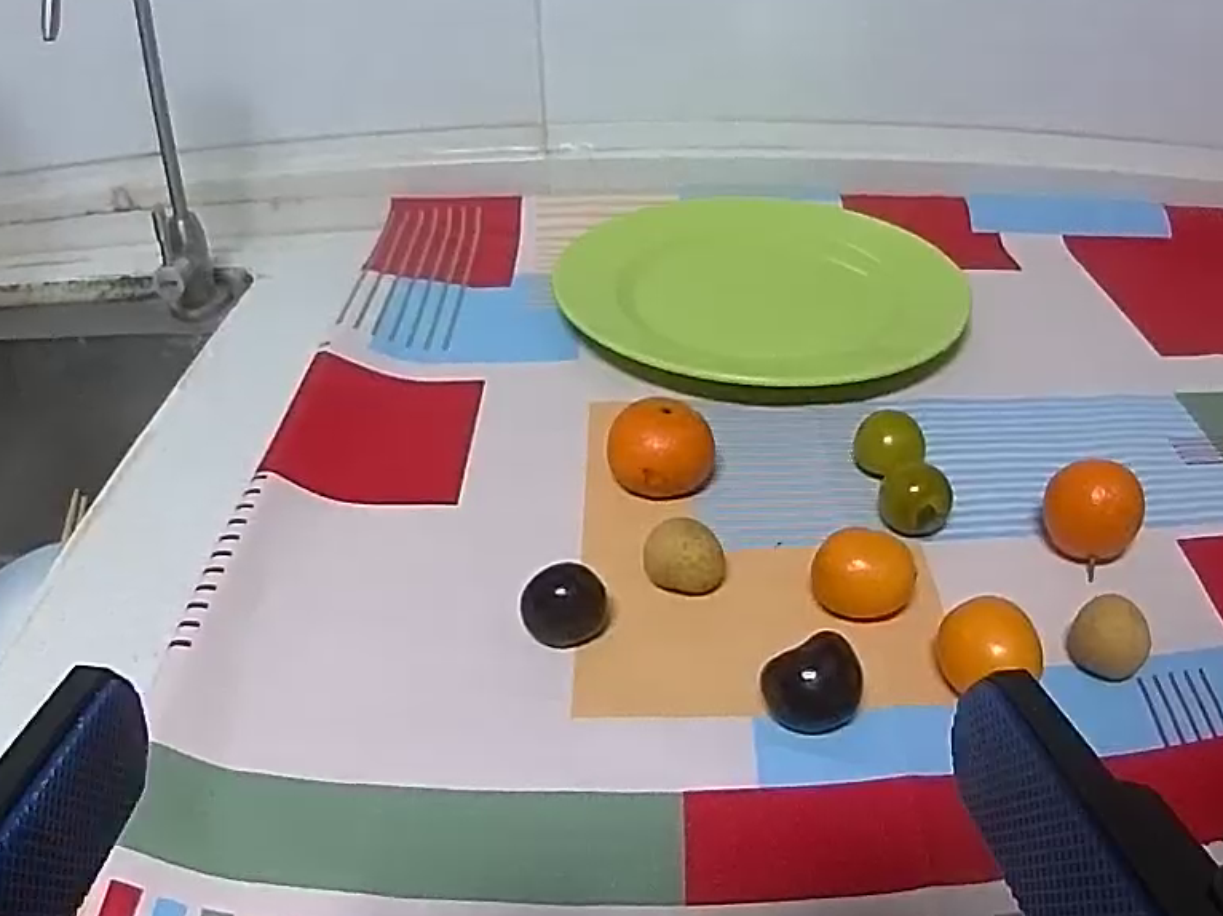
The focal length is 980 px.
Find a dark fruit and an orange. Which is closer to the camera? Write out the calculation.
Dark fruit: at (813, 685), depth ~ 26.9 cm
Orange: at (661, 455), depth ~ 36.7 cm
Depths: 26.9 < 36.7
Closer: dark fruit
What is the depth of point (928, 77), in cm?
57.7
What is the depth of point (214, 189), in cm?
64.1
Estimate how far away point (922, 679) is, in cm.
29.0
